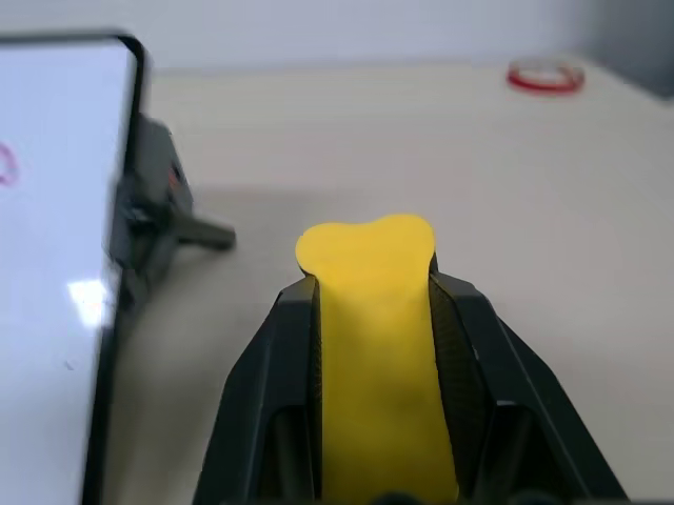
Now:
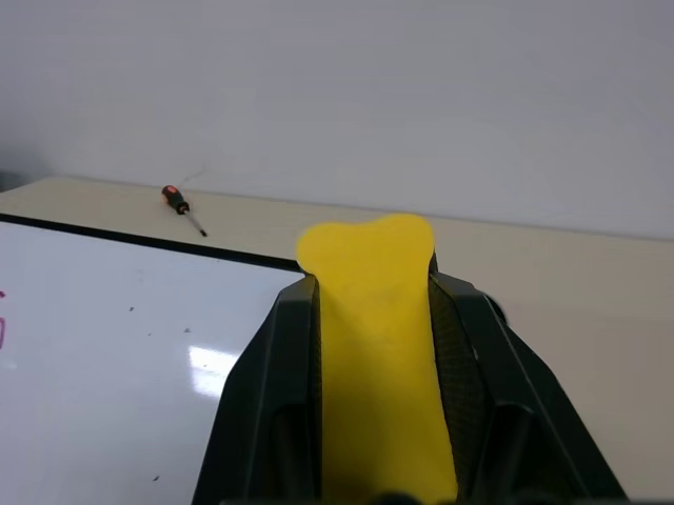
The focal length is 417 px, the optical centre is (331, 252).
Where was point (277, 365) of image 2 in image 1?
on the gripper
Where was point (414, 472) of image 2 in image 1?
moved
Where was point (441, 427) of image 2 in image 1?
on the gripper
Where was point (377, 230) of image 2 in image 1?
moved
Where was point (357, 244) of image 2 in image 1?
moved
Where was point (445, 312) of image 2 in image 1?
on the gripper
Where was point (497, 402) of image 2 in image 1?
on the gripper
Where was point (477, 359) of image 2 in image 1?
on the gripper
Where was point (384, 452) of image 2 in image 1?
moved
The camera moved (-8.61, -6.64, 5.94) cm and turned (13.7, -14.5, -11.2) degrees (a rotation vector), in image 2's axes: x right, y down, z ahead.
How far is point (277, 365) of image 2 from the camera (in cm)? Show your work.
Match in image 1: it moves with the camera, so can't triangulate
Depth ≈ 6.7 cm
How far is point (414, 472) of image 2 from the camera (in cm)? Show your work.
Match in image 1: it moved, so can't triangulate
Depth ≈ 8.1 cm
